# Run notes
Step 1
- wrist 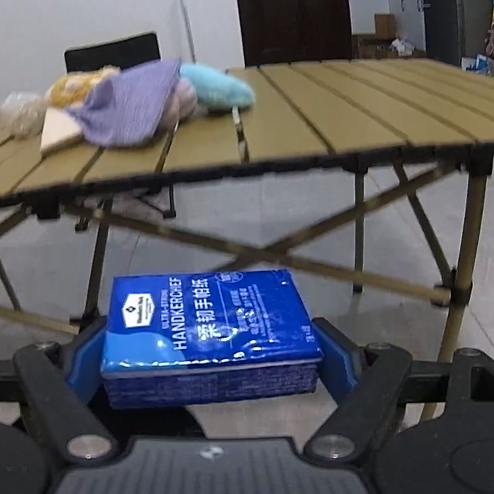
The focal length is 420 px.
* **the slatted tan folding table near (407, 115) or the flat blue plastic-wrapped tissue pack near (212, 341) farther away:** the slatted tan folding table
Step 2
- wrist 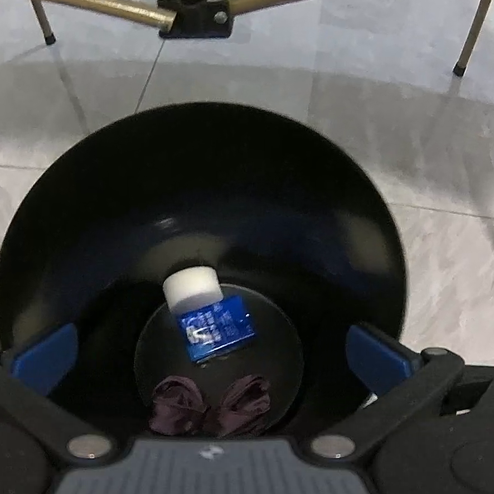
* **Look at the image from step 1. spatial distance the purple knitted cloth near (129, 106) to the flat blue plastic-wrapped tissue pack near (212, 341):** 26 cm
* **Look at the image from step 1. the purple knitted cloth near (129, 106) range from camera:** 33 cm
